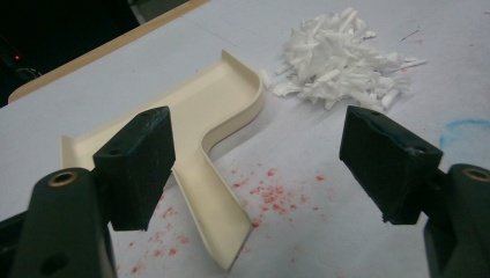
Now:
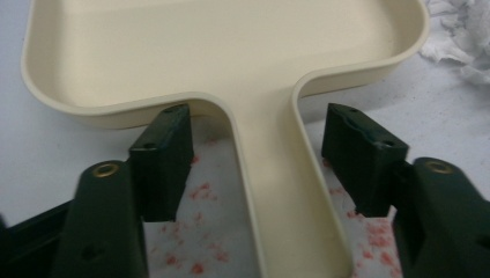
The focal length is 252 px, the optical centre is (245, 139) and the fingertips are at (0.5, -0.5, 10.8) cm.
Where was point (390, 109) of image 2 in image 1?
[265, 130]
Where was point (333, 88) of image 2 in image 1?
[231, 132]
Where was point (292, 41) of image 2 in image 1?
[203, 117]
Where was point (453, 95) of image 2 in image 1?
[299, 109]
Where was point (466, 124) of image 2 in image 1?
[308, 121]
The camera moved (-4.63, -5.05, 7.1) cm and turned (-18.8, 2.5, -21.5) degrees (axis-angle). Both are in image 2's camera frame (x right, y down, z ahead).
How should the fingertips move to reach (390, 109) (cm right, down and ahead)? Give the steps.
Same point in image 1: (265, 130)
Lens distortion: small
Corrected for the turn = (265, 130) rotated by (18.8, -2.5, 21.5) degrees = (273, 52)
Disparity in x = 273 - 390 = -117 px
Pixels from centre = 273 - 245 = 28 px
Depth = (focal length · move right - pixels from centre · move ahead) / disparity = (252 · (-4.63) - 28 · 7.1) / (-117) = (-1166.76 - 198.8) / (-117) = -1365.56 / (-117) = 11.7 cm
Right of the camera = (x - centre x) · depth / focal length = (390 - 245) · 11.7 / 252 = 6.7 cm
Down from the camera = (y - centre y) · depth / focal length = (109 - 139) · 11.7 / 252 = -1.4 cm
Offset = (right, down, depth) - fingertips = (6.7, -1.4, 11.7) - (0.5, -0.5, 10.8) = (6.2, -0.9, 0.9) cm
If I closed now, would that point be between the fingertips? no
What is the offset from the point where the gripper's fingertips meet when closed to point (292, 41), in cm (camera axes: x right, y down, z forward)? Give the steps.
Same point in image 1: (203, 117)
Lens distortion: small
Corrected for the turn = (203, 117) rotated by (18.8, -2.5, 21.5) degrees = (216, 11)
Disparity in x = 216 - 292 = -76 px
Pixels from centre = 216 - 245 = -29 px
Depth = (focal length · move right - pixels from centre · move ahead) / disparity = (252 · (-4.63) - (-29) · 7.1) / (-76) = (-1166.76 - (-205.9)) / (-76) = -960.86 / (-76) = 12.6 cm
Right of the camera = (x - centre x) · depth / focal length = (292 - 245) · 12.6 / 252 = 2.3 cm
Down from the camera = (y - centre y) · depth / focal length = (41 - 139) · 12.6 / 252 = -4.9 cm
Offset = (right, down, depth) - fingertips = (2.3, -4.9, 12.6) - (0.5, -0.5, 10.8) = (1.8, -4.4, 1.8) cm
If I closed now, would that point be between the fingertips? no
